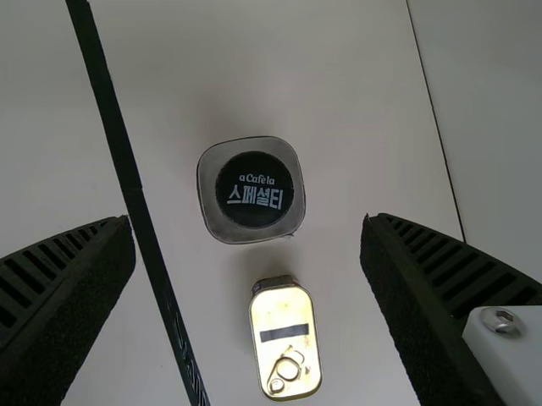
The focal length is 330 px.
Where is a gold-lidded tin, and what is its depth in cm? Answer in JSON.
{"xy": [281, 309], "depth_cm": 28.7}
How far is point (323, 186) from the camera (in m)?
0.334
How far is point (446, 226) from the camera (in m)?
0.348
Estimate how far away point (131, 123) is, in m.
0.315
